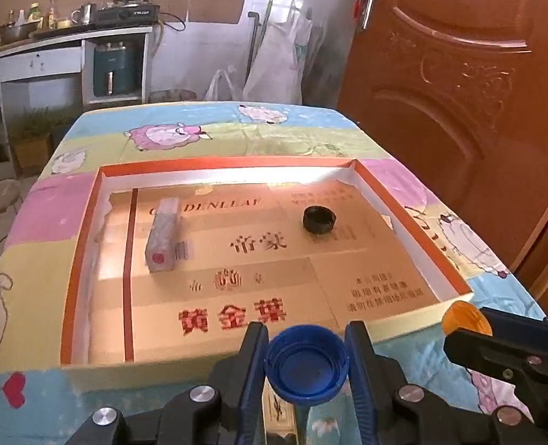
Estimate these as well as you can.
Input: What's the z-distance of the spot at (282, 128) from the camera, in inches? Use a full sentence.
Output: Along the camera's viewing axis, the spot at (282, 128) is 21.4 in out.
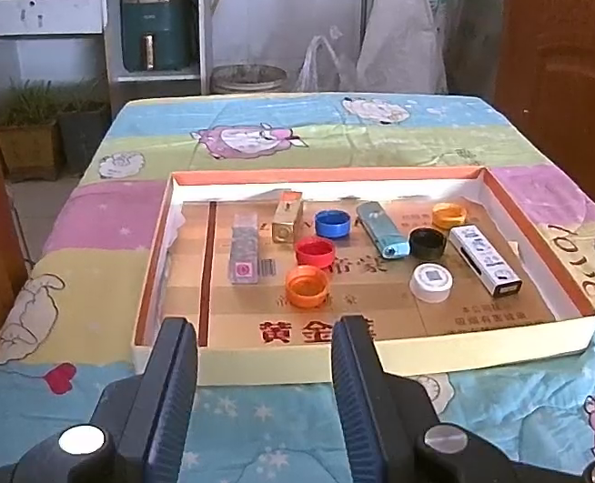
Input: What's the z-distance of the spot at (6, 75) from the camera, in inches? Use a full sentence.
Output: Along the camera's viewing axis, the spot at (6, 75) is 73.6 in out.
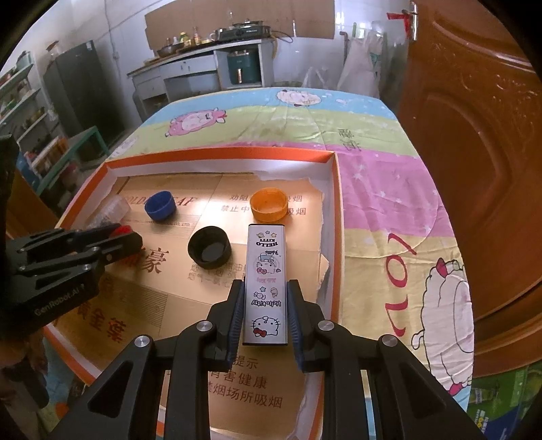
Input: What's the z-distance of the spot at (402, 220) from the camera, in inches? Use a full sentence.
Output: Along the camera's viewing axis, the spot at (402, 220) is 6.4 in out.
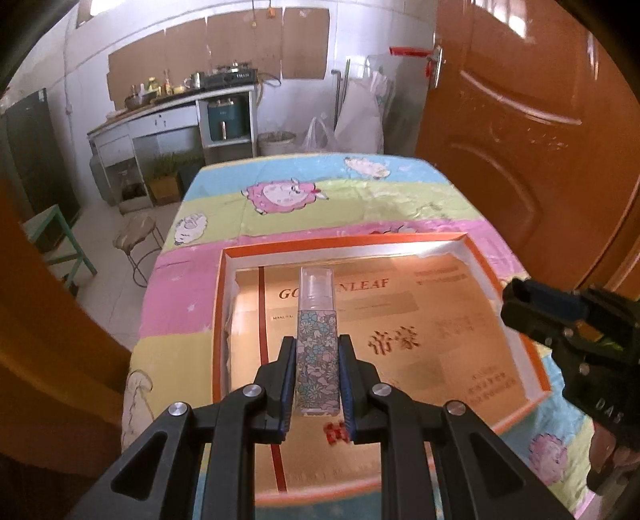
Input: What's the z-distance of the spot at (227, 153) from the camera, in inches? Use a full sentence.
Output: Along the camera's viewing axis, the spot at (227, 153) is 55.1 in out.
